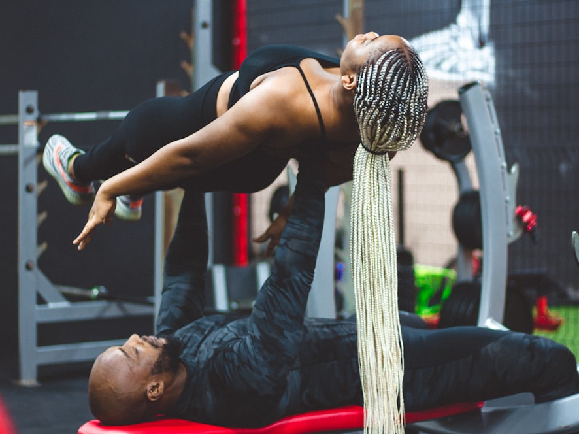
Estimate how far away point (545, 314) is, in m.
9.50
